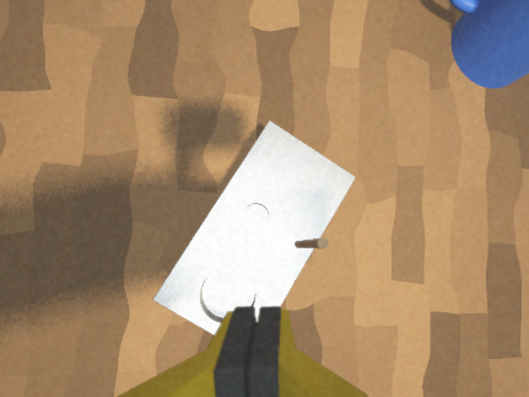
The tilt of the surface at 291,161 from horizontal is 0°.
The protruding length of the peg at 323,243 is 5.9 cm.
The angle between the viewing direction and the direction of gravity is 9°.
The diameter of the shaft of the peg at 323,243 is 0.5 cm.
